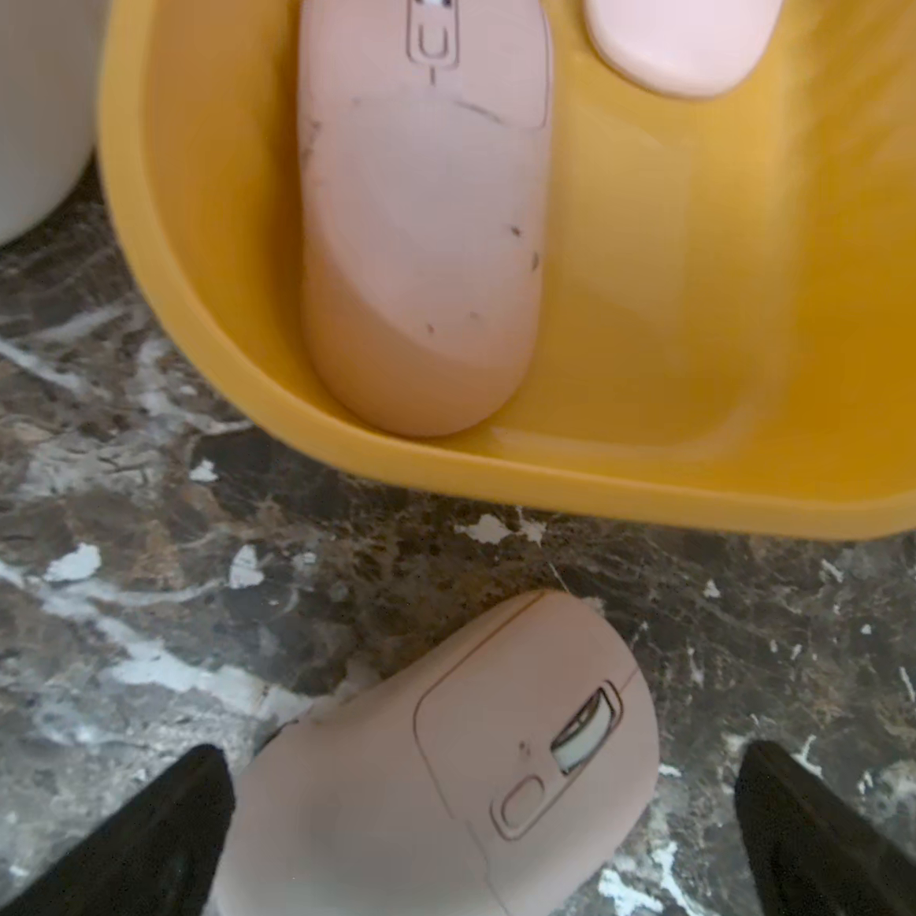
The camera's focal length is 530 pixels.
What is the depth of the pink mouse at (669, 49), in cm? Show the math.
Real size ~ 4.9 cm
Edge pixels: (598, 49), (765, 49)
Size in pixels = 765 - 598 = 167 px
Depth = focal length * real size / size in pixels = 530 * 4.9 / 167 = 15.6 cm
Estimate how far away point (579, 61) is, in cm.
15.6
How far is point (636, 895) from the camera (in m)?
0.145
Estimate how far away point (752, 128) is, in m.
0.165
